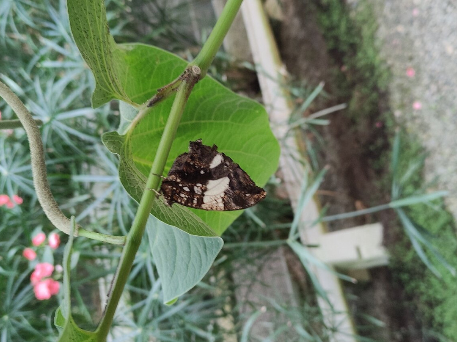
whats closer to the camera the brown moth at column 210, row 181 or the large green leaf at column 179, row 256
brown moth
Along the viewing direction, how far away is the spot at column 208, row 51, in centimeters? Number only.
18.2
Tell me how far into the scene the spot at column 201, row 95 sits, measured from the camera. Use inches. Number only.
8.7
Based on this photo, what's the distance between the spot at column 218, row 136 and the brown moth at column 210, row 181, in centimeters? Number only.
6.1
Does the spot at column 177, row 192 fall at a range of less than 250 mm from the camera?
yes
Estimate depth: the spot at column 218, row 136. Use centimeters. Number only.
23.3
